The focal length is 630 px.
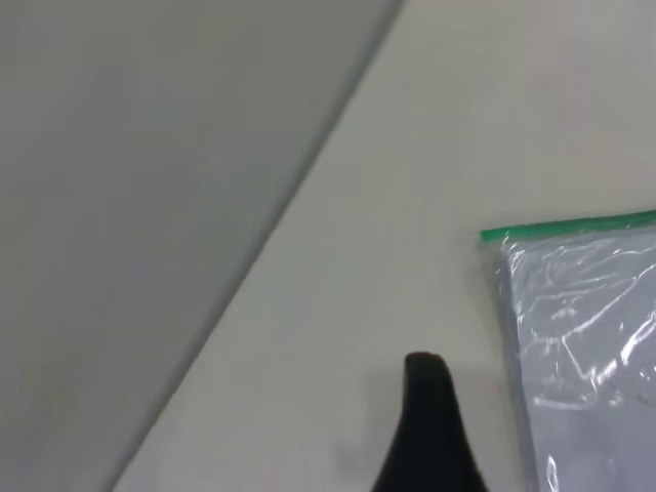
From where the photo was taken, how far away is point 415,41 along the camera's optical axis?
1.881 ft

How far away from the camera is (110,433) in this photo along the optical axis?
505 millimetres

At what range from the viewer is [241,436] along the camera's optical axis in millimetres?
521

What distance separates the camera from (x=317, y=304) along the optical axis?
21.04 inches

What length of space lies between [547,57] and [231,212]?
30.3 centimetres

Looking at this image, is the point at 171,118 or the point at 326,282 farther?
the point at 326,282

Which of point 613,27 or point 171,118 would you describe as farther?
point 613,27

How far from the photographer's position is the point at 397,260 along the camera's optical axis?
531mm

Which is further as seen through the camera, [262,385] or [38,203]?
[262,385]

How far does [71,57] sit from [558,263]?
14.85 inches

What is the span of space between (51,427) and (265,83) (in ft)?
0.960

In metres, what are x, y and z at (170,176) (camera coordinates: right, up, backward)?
(-0.114, 0.053, -0.435)

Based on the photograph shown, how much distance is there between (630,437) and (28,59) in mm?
464

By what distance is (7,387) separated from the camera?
392 millimetres

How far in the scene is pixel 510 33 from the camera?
0.559 meters

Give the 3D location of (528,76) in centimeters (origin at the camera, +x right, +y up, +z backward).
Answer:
(16.7, 15.4, -54.7)

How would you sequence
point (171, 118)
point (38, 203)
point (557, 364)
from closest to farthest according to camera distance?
1. point (38, 203)
2. point (171, 118)
3. point (557, 364)

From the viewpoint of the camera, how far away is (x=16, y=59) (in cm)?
30.6

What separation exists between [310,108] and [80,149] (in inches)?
9.12

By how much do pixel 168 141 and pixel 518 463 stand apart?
0.347m

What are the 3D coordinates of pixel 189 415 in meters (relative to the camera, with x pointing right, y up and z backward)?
(-0.123, -0.137, -0.532)

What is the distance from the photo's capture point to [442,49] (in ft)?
1.859

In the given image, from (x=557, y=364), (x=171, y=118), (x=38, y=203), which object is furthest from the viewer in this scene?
(x=557, y=364)
